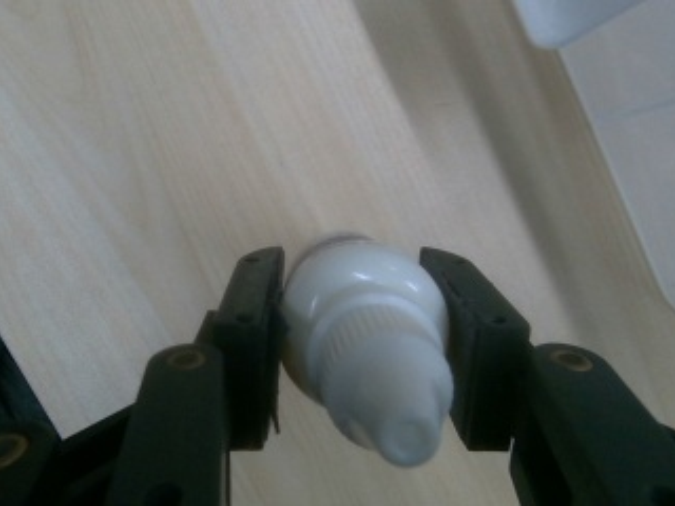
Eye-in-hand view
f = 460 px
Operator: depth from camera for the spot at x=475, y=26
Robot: 0.157 metres
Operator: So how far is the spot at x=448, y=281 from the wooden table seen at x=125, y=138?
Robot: 0.116 metres
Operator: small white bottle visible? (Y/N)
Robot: Y
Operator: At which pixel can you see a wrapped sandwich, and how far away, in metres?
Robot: not in frame
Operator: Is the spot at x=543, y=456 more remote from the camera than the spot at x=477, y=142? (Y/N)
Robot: N
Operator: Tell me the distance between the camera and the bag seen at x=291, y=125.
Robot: bag not visible
